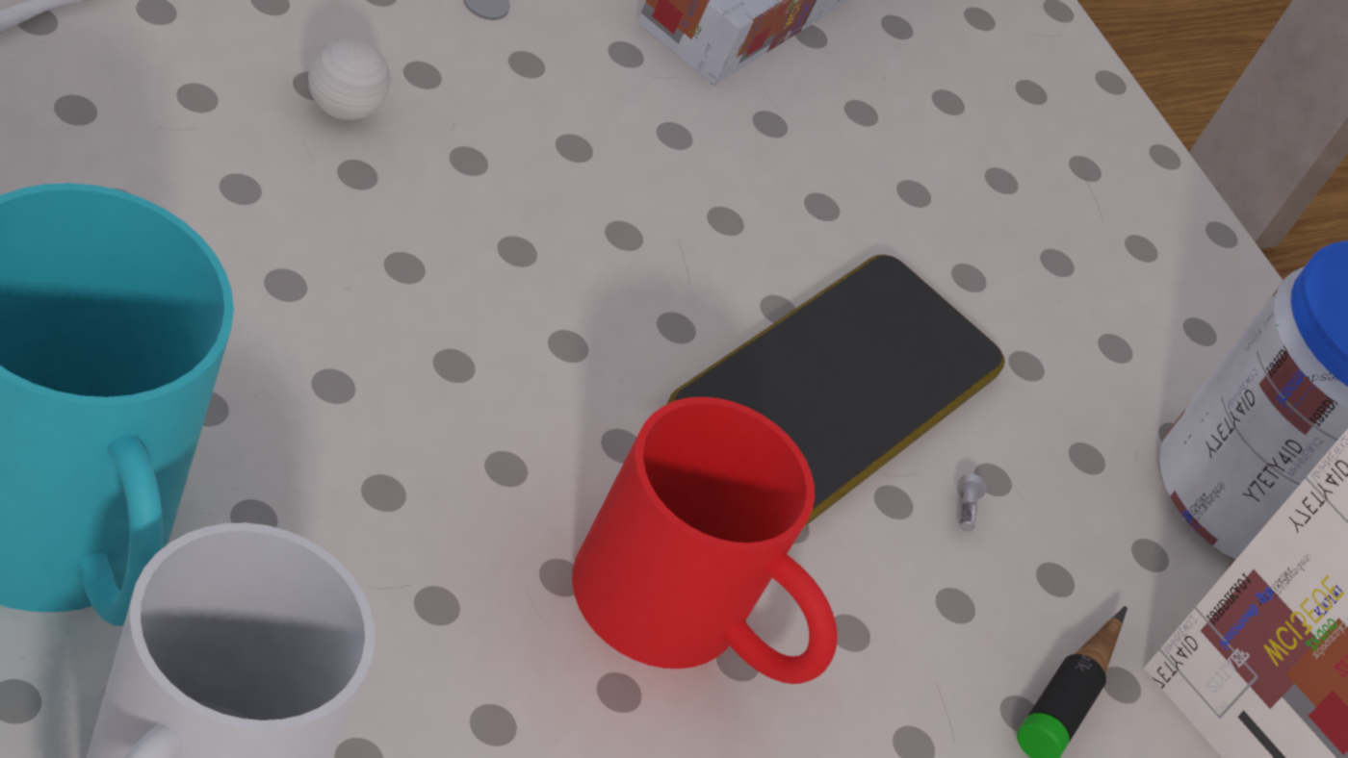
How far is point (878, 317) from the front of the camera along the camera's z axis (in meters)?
1.02

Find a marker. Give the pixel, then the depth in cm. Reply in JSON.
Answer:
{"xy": [1070, 694], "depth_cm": 90.7}

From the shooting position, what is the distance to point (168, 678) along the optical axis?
78.4 centimetres

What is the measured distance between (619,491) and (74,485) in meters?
0.19

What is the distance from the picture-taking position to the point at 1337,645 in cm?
87.4

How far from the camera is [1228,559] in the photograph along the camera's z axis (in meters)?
1.01

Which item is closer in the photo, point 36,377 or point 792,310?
point 36,377

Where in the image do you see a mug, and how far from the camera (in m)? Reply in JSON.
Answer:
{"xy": [688, 573], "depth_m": 0.834}

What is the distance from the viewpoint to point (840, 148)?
1094 millimetres

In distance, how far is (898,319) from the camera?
40.24 inches

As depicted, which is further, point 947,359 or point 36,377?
point 947,359

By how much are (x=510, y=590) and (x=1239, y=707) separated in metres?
0.28

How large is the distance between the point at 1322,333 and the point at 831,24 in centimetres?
32.0

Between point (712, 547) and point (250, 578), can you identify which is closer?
point (250, 578)

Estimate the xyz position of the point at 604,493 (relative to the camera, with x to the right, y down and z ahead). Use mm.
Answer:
(-27, 44, 920)

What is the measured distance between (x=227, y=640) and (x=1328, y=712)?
0.40 meters

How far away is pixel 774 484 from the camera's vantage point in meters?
0.87

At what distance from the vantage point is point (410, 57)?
1.04m

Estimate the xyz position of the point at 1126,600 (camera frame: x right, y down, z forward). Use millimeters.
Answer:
(182, 89, 973)
